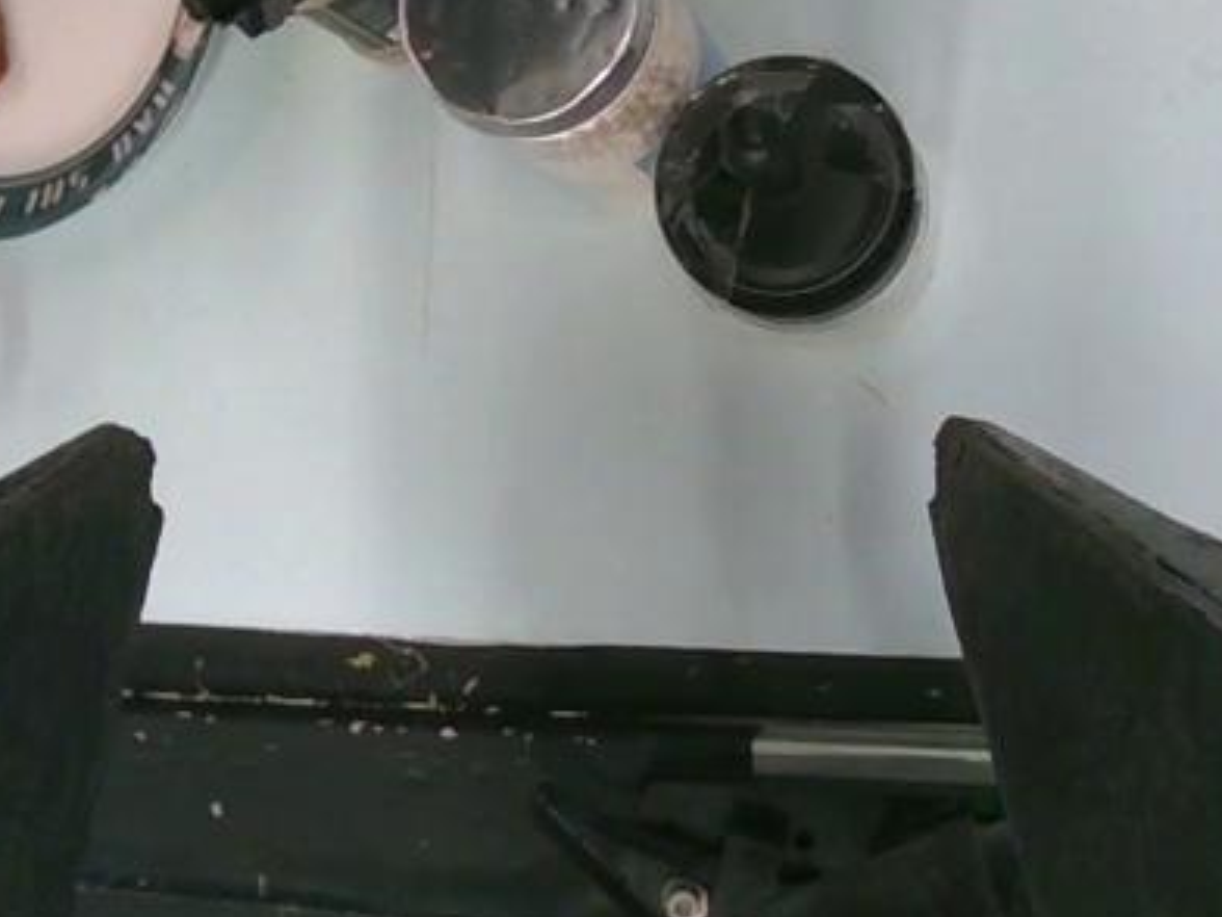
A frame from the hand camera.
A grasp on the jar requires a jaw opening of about sixty-one millimetres.
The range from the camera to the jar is three hundred eight millimetres.
